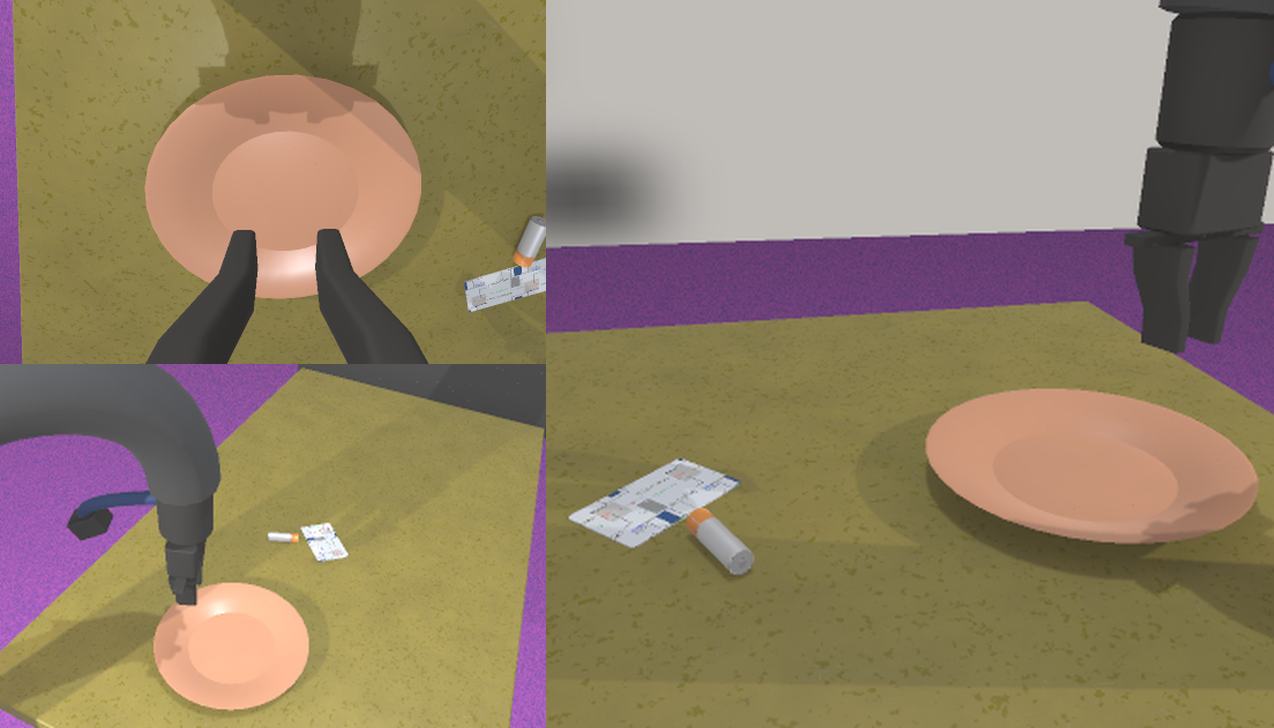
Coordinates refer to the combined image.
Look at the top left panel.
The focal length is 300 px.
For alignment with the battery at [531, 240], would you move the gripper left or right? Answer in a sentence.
For alignment with the battery at [531, 240], the direction of travel is right.
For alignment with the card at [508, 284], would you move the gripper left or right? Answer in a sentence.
For alignment with the card at [508, 284], the direction of travel is right.
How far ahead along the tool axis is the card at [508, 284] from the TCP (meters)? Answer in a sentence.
In the pointing direction, the distance still to close between the jaws and the card at [508, 284] is 0.111 meters.
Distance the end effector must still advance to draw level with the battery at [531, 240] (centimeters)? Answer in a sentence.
In the pointing direction, the distance still to close between the jaws and the battery at [531, 240] is 10.1 centimeters.
